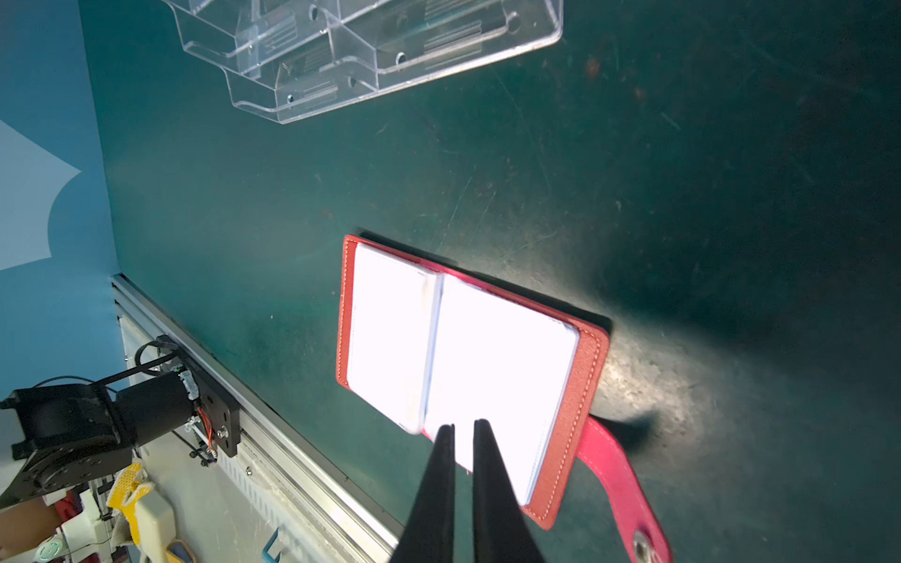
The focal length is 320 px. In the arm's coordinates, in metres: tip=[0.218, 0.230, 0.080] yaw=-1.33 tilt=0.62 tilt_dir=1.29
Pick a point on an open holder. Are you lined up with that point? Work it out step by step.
Open holder: at (580, 390)
Going straight down, the gripper lands at: (523, 363)
Offset right in the picture ≈ 0.025 m
Offset up in the picture ≈ -0.006 m
Picture right, in the arm's axes = (cos(yaw), sin(yaw)) = (cos(-1.33), sin(-1.33)) = (0.238, -0.971)
Picture up, in the arm's axes = (-sin(yaw), cos(yaw)) = (0.971, 0.238)
Move = offset right * picture right + offset up * picture up = 0.025 * (0.238, -0.971) + (-0.006) * (0.971, 0.238) = (0.000, -0.026) m
Goal = tip + move = (0.218, 0.230) + (0.000, -0.026) = (0.218, 0.204) m
Length of the move = sqrt(0.000^2 + (-0.026)^2) = 0.026 m
Lined up (within 0.02 m)? 0.026 >= 0.02, so no
